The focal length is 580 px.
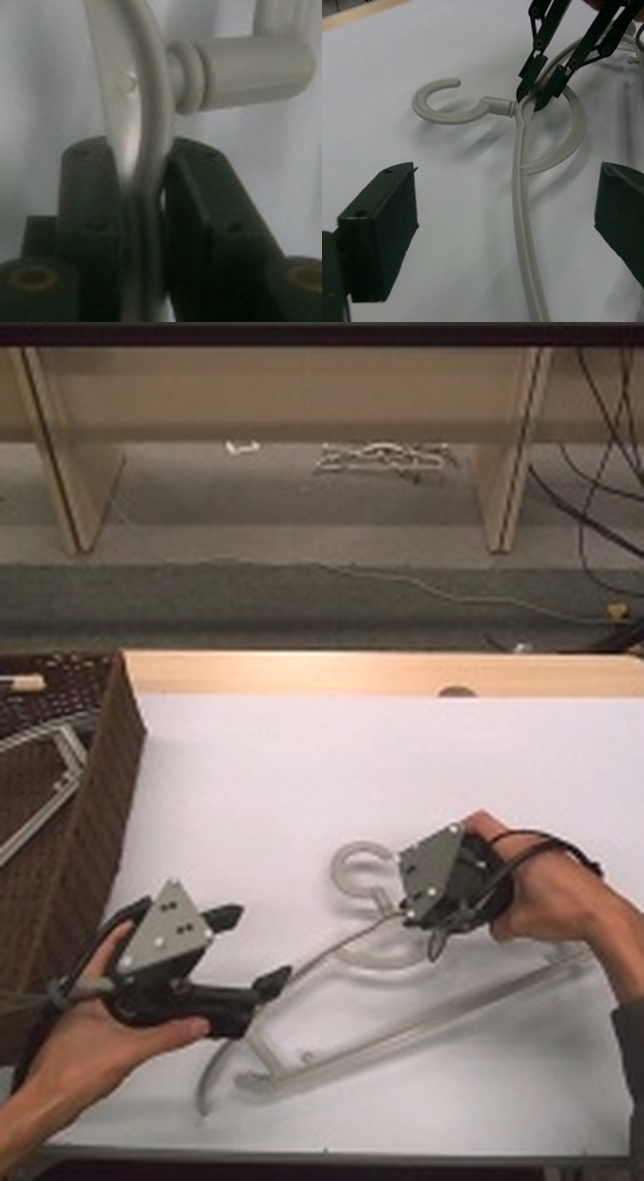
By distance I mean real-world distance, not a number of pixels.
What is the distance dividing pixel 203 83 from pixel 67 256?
0.112ft

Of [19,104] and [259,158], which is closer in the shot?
[19,104]

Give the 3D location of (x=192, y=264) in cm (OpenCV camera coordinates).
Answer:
(0.4, 1.3, 7.7)

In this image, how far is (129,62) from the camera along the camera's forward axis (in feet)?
0.279

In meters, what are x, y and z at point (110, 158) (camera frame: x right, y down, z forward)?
(-0.008, 0.000, 0.089)

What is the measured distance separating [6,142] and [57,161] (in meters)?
0.011

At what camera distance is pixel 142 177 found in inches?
3.53

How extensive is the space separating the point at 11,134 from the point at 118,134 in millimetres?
38

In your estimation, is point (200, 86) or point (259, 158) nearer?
point (200, 86)

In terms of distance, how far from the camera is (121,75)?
0.086 metres

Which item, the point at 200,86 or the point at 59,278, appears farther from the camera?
the point at 200,86

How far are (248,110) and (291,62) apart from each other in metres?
0.051

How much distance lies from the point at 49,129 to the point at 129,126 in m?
0.038

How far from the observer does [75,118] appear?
12.4 cm

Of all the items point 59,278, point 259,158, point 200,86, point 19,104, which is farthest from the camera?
point 259,158

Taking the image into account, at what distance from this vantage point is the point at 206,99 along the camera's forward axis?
0.090 metres

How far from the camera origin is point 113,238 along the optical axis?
0.233 ft

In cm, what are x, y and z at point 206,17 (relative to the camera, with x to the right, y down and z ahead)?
(1.0, -3.4, 13.9)

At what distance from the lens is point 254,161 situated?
14.3 centimetres

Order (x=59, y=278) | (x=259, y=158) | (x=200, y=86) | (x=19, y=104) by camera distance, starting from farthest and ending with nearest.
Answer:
(x=259, y=158)
(x=19, y=104)
(x=200, y=86)
(x=59, y=278)

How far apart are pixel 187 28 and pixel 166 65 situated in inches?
2.15

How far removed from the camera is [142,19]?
0.083 meters

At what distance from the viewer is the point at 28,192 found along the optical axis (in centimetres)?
11.8
